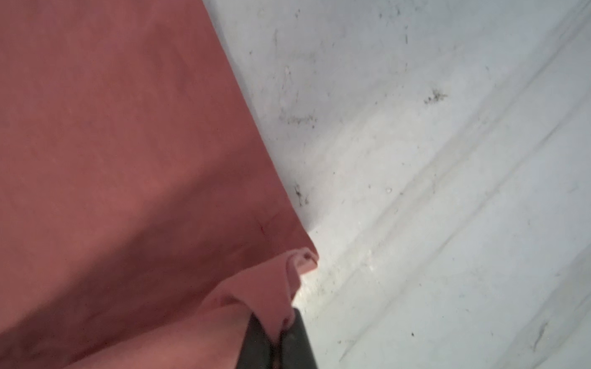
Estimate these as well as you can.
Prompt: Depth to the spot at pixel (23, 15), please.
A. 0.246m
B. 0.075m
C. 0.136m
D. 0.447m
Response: C. 0.136m

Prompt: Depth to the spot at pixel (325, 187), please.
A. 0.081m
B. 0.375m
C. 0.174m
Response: C. 0.174m

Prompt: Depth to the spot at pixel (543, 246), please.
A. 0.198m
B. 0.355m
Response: A. 0.198m

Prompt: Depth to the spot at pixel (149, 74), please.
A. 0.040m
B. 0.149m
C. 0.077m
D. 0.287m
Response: B. 0.149m

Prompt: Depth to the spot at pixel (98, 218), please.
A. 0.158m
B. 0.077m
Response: A. 0.158m

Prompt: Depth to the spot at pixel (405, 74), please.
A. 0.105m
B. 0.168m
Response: B. 0.168m

